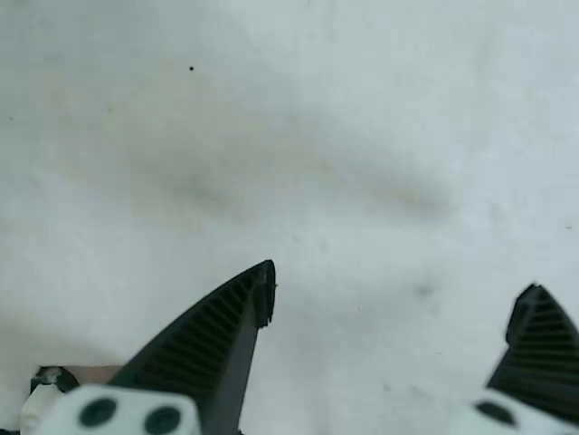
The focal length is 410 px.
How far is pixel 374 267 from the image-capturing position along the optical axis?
15.2cm

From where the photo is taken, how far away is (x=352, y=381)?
0.184m

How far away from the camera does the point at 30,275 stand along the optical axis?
0.572 feet

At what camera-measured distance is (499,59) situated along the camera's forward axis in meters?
0.113

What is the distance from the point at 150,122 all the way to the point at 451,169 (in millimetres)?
98

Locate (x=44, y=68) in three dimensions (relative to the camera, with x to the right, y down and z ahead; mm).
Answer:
(-80, -47, 129)

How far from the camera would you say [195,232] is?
0.504 ft

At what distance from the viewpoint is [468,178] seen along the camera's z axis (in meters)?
0.131

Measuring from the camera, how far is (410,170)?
13.1cm

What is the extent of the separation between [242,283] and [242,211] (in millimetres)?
36

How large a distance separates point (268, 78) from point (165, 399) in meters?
0.090

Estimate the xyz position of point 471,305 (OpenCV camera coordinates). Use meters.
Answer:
(0.066, 0.033, 0.155)

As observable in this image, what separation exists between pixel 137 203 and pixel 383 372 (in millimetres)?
124

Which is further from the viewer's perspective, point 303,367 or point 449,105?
point 303,367

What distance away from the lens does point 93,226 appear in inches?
6.20

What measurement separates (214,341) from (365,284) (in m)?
0.077

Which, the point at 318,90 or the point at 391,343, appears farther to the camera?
the point at 391,343

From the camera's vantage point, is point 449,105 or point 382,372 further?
point 382,372

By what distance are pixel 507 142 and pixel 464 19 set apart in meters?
0.038

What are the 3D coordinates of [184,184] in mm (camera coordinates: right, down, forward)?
(-40, -12, 144)

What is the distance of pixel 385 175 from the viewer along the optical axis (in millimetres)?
133
